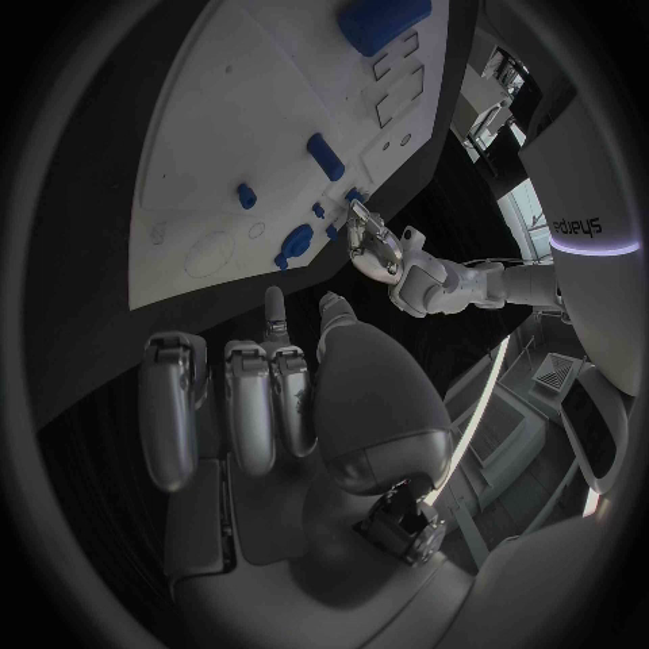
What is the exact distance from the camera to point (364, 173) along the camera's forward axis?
25.0 centimetres

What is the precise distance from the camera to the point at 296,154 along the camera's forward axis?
0.132 metres

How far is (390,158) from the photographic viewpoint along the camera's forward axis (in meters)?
0.248

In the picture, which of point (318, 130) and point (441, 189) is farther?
point (441, 189)

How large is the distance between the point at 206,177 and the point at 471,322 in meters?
1.715

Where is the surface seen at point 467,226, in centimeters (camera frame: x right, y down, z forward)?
(127.2, -67.4, 117.0)

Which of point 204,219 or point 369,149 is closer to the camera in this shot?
point 204,219

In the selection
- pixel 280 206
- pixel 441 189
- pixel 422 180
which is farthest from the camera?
pixel 441 189

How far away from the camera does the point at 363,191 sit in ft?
0.971

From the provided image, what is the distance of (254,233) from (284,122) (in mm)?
126

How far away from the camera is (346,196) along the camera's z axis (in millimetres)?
271

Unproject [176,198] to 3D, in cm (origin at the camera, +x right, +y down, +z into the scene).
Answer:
(-9.5, -6.7, 8.7)

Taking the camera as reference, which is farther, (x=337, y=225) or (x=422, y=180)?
(x=422, y=180)

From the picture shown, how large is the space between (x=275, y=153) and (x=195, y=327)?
10.93 inches

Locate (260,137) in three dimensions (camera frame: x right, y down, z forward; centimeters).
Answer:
(-4.2, -10.5, 9.7)

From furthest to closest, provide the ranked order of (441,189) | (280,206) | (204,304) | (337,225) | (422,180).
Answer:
(441,189)
(422,180)
(337,225)
(204,304)
(280,206)

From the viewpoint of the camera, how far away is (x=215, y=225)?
0.151 m

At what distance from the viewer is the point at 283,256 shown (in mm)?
298

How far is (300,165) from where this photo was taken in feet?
0.482

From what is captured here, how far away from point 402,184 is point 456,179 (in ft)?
4.228

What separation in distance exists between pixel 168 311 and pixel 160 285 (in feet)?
0.200

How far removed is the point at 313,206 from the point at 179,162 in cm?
20.3

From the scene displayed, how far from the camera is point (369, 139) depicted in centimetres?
18.8
